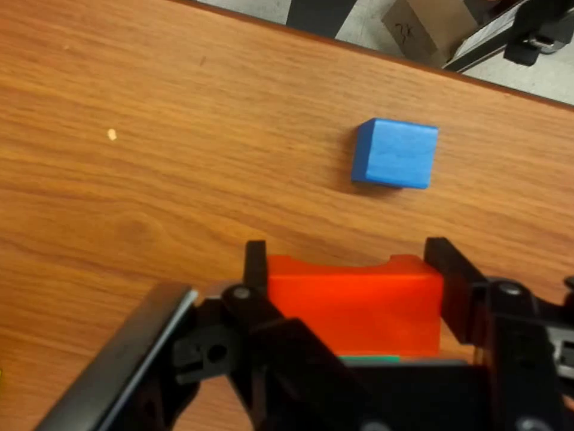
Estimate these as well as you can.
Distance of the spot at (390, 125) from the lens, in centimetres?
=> 21.0 centimetres
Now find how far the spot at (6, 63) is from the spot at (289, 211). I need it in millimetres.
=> 167 millimetres
